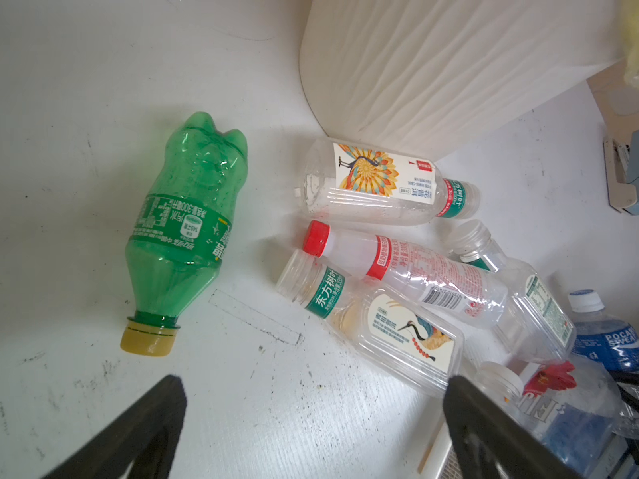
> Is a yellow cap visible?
yes
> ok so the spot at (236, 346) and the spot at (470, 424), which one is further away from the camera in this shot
spot at (236, 346)
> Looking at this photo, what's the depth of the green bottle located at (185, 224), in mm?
171
